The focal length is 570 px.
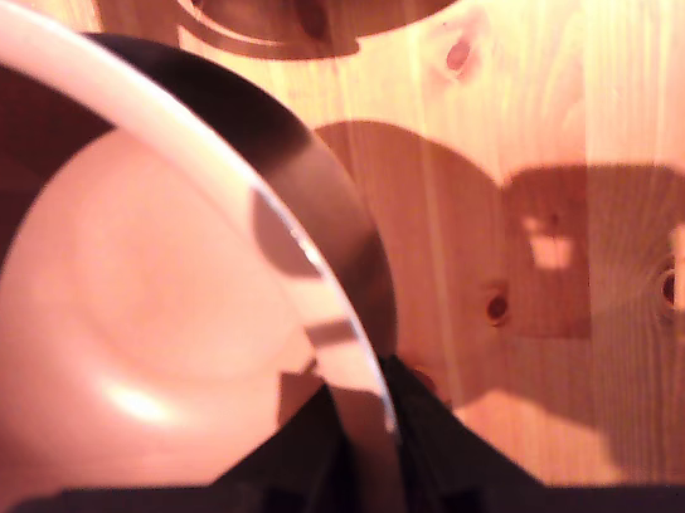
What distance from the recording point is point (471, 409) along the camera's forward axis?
21.9 centimetres

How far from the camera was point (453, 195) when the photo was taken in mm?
193

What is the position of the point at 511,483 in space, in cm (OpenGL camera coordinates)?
(2.3, -3.1, -7.8)

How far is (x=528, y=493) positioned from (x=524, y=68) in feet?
0.47

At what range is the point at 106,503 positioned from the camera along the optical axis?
0.191 feet

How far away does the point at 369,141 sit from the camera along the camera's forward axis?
0.646ft

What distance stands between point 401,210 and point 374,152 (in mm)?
22

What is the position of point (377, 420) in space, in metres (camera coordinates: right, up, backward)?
(0.006, -0.026, -0.092)

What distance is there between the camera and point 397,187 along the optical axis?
0.20 meters

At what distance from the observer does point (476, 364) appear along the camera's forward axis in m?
0.21

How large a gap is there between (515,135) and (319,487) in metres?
0.13

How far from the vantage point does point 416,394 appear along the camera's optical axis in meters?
0.11

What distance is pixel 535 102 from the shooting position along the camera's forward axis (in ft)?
0.56

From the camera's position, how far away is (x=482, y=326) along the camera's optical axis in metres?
0.21

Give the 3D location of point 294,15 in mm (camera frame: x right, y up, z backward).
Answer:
(-16, 81, -190)

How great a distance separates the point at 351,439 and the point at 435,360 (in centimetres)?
12.7

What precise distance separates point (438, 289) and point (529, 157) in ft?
0.19

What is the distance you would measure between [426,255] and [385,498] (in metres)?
0.12
